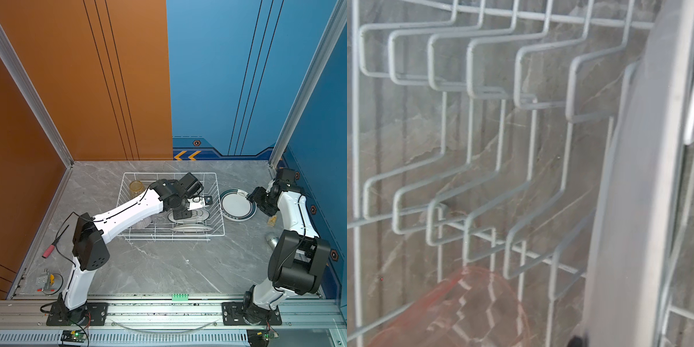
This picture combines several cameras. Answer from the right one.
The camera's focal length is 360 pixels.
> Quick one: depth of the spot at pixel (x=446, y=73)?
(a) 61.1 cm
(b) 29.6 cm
(b) 29.6 cm
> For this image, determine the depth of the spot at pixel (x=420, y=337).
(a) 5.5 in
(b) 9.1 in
(b) 9.1 in
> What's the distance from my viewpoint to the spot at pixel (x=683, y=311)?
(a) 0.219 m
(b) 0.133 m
(a) 0.219 m
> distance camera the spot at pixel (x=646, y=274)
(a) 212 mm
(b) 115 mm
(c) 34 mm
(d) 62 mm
(d) 62 mm
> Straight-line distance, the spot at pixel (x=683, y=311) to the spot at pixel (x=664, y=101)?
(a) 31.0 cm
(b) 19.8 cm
(b) 19.8 cm
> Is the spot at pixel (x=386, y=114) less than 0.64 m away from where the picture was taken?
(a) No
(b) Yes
(b) Yes
